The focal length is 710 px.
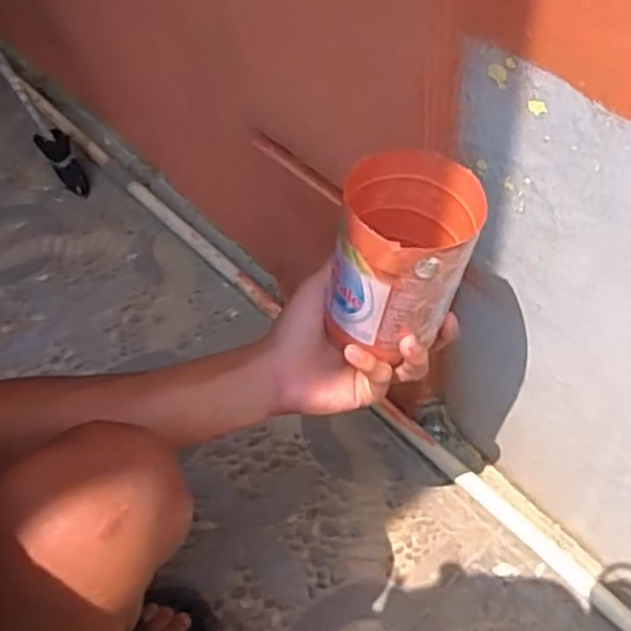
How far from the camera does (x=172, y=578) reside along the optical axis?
2.602ft

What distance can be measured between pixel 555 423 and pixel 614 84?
1.206 feet

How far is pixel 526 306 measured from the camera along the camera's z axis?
1.916 feet

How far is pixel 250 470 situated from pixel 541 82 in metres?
0.585

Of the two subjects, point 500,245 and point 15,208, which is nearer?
point 500,245

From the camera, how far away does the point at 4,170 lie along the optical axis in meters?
1.196

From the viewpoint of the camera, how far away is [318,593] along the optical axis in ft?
2.570

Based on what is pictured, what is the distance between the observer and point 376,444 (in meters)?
0.862

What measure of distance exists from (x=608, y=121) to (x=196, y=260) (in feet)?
2.367

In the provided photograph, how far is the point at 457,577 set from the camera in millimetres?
777

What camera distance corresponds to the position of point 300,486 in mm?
844

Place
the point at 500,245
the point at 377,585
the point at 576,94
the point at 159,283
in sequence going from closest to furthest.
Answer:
1. the point at 576,94
2. the point at 500,245
3. the point at 377,585
4. the point at 159,283

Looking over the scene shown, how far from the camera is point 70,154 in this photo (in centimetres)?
113.2

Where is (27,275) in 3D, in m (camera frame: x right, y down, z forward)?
(-0.403, -0.061, 1.060)

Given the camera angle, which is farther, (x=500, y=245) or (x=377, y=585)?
(x=377, y=585)

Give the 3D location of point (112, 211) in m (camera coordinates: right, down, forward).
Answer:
(-0.307, -0.163, 1.125)

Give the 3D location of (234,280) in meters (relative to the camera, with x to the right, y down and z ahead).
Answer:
(-0.108, -0.050, 0.999)

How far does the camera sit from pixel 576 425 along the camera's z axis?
2.064 feet

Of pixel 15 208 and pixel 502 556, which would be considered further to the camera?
pixel 15 208

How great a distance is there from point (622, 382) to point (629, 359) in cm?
3.5

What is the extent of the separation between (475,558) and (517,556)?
46mm

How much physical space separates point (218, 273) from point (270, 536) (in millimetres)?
369

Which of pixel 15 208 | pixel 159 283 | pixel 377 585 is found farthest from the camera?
pixel 15 208
